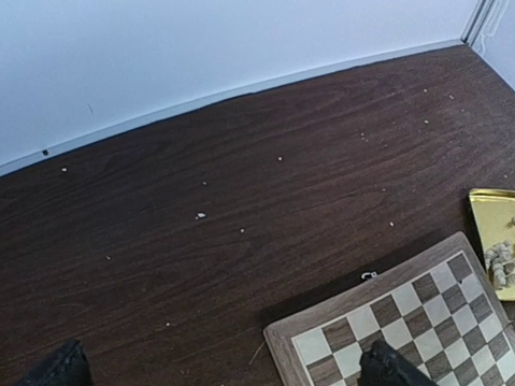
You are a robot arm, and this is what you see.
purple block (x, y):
Can't see any purple block.
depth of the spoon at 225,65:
No spoon visible.
